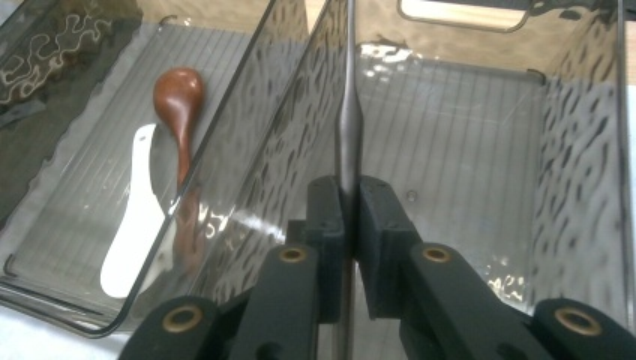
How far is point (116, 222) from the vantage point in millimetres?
228

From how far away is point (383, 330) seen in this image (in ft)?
0.597

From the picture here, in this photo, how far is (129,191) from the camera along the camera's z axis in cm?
23.8

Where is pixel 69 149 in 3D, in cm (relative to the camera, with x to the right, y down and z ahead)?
(-19.6, -2.4, 25.6)

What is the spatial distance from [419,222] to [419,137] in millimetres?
63

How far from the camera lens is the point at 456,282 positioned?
0.200 ft

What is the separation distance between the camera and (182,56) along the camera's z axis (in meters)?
0.291

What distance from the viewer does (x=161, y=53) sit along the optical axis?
294 millimetres

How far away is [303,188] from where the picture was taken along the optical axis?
0.218 metres

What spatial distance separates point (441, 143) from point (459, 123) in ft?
0.070

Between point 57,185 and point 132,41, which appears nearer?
point 57,185

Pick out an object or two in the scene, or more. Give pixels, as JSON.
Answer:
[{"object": "slim metal utensil", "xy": [348, 113]}]

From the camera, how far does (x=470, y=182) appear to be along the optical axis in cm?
21.3

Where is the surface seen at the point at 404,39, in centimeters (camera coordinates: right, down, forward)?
(6.9, -11.1, 25.8)

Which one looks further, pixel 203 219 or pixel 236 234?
pixel 203 219

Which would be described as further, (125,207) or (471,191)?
(125,207)

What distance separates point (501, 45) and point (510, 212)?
12.2 centimetres

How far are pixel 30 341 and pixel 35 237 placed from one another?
6.9 cm
